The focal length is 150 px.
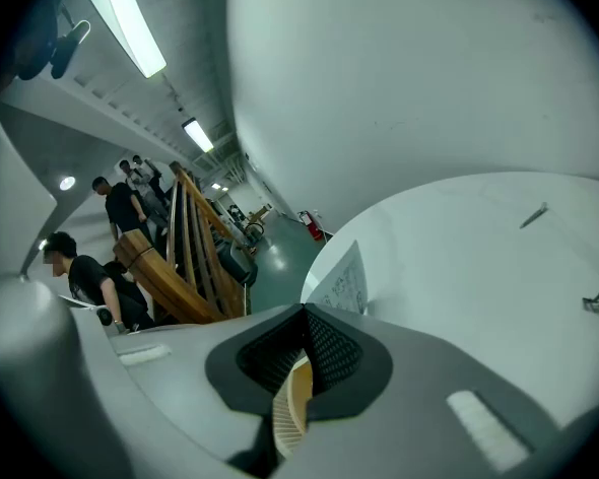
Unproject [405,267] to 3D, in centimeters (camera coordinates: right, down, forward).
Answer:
(17.4, 4.8, 22.0)

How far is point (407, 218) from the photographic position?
11.78 inches

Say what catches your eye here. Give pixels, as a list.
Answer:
- packet [341, 275]

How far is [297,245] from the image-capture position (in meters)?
2.311

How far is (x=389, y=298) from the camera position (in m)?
0.201

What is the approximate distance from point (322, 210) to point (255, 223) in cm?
281.8

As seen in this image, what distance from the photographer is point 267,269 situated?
7.431 feet

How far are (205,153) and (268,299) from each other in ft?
9.922

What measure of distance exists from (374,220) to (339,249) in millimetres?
121

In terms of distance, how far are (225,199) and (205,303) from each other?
401.5 cm

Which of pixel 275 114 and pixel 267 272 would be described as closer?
pixel 275 114

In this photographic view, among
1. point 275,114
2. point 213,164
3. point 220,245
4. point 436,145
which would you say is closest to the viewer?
point 436,145

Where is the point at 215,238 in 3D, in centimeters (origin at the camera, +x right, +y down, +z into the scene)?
(-145.4, 0.3, 250.4)

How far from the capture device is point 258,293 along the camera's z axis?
1.882m

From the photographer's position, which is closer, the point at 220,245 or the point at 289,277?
the point at 289,277

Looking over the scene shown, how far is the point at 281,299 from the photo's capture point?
1.545 meters

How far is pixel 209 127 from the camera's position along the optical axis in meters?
2.145

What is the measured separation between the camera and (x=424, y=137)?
0.316 metres
